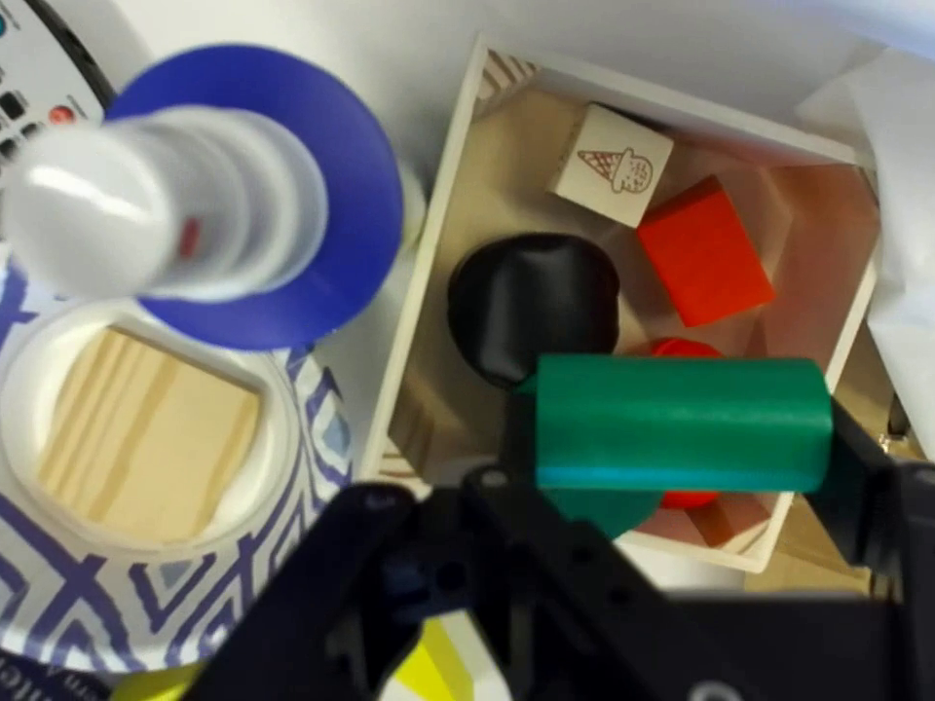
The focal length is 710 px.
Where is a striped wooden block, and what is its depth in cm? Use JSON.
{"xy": [157, 422], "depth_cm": 25.7}
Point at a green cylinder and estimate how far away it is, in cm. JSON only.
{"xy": [654, 424], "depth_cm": 14.7}
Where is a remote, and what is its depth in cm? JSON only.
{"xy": [5, 81], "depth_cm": 21.9}
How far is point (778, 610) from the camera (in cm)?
9.4
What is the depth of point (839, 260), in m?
0.234
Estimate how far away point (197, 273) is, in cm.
8.2
